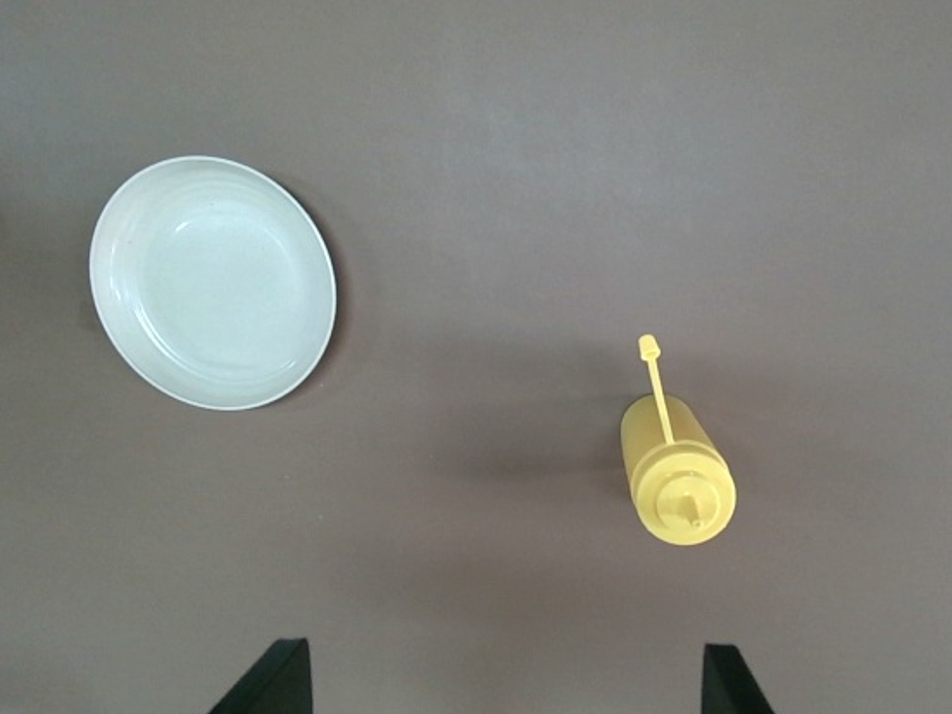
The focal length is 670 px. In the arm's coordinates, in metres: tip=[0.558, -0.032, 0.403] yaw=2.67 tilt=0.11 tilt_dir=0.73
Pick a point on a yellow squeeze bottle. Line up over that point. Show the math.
Yellow squeeze bottle: pixel (678, 475)
Spot straight below the gripper: (557, 380)
Error right in the image ≈ 0.077 m
Error up in the image ≈ -0.029 m
Image right, in the arm's axes = (cos(yaw), sin(yaw)) = (cos(2.67), sin(2.67)) = (-0.891, 0.454)
Image up, in the arm's axes = (-sin(yaw), cos(yaw)) = (-0.454, -0.891)
Move = error right * image right + error up * image up = 0.077 * (-0.891, 0.454) + (-0.029) * (-0.454, -0.891) = (-0.055, 0.061) m
Goal = tip + move = (0.558, -0.032) + (-0.055, 0.061) = (0.503, 0.029) m
Length of the move = sqrt((-0.055)^2 + 0.061^2) = 0.082 m
Lined up to begin with (within 0.02 m)? 0.082 >= 0.02, so no
